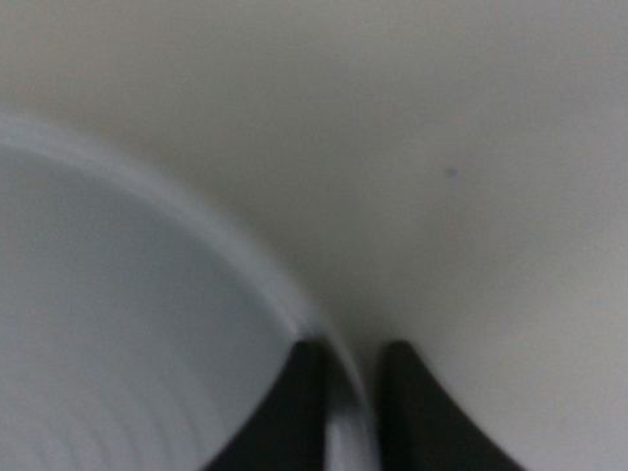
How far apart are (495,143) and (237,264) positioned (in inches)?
2.06

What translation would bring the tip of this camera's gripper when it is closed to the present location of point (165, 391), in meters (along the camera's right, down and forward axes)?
(-0.037, -0.001, 0.001)

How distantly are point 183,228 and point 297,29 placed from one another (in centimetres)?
4.2

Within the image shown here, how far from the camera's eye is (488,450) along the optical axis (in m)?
0.08

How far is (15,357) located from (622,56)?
12.6 centimetres

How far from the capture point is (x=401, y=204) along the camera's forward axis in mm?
109

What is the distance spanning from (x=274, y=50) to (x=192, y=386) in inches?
2.64

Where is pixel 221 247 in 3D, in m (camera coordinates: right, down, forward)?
(-0.018, 0.002, 0.113)

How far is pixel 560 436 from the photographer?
0.12 m

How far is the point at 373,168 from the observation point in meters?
0.11

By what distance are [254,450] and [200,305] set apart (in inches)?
1.65

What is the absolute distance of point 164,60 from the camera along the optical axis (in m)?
0.11

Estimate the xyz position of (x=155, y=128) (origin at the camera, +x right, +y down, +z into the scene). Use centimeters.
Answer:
(-2.9, -2.0, 10.9)

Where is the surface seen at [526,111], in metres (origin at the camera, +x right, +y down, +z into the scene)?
(0.037, -0.021, 0.103)

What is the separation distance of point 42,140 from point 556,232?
96 mm

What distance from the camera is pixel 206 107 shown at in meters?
0.11

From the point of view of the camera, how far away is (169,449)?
123 mm

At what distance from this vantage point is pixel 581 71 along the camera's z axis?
10.1 cm

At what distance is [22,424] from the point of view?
12.3 cm

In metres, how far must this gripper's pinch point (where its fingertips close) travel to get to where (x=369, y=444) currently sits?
0.01

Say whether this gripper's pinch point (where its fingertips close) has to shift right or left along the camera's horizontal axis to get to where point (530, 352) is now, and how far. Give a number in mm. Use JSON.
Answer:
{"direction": "right", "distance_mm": 35}
